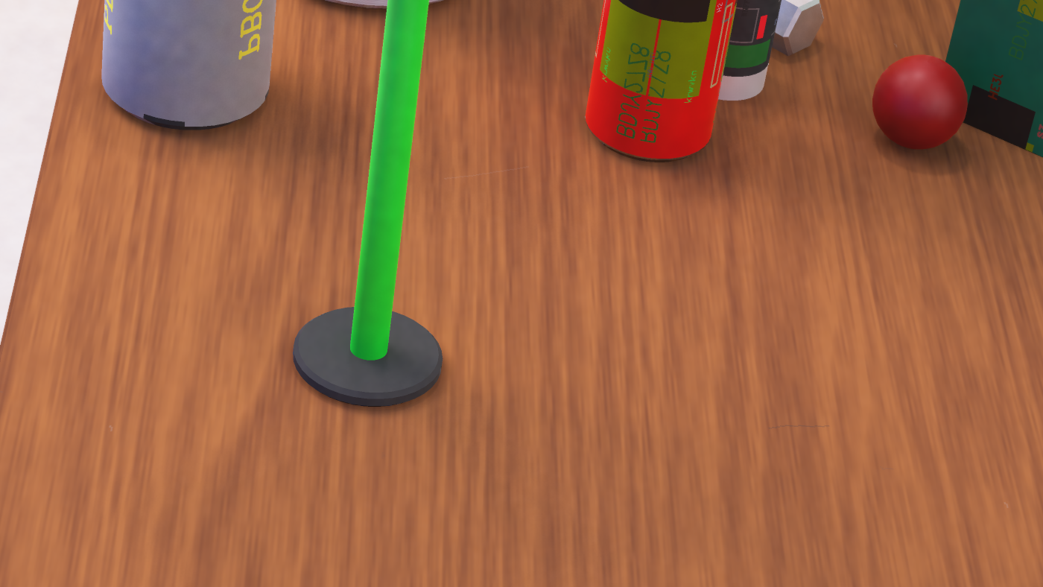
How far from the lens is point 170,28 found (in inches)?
52.98

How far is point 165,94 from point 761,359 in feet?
1.06

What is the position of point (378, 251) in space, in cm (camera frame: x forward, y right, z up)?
(120.5, -6.2, 1.8)

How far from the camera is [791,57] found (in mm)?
1519

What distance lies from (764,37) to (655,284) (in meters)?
0.20

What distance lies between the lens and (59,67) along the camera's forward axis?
2981mm

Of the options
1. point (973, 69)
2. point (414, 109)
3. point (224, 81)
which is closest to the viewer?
point (414, 109)

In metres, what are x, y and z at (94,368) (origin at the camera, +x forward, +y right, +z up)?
(1.224, -0.189, -0.033)

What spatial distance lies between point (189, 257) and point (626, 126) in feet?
0.80

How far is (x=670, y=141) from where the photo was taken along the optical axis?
1.41 meters

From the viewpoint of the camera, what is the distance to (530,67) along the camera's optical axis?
1476 millimetres

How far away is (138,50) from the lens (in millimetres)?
1359

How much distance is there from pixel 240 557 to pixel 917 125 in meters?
0.47

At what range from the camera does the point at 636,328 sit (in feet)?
4.26

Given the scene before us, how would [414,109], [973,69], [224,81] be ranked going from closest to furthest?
[414,109] < [224,81] < [973,69]

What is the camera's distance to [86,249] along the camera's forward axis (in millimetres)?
1295

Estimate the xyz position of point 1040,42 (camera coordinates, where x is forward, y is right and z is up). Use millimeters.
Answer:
(1436, 269, 130)

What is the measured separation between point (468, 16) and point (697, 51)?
7.15 inches

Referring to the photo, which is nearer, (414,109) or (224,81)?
(414,109)

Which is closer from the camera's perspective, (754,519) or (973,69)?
(754,519)

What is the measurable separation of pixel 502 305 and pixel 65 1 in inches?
74.42

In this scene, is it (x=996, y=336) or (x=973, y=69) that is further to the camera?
(x=973, y=69)

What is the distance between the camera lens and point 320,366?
48.51 inches
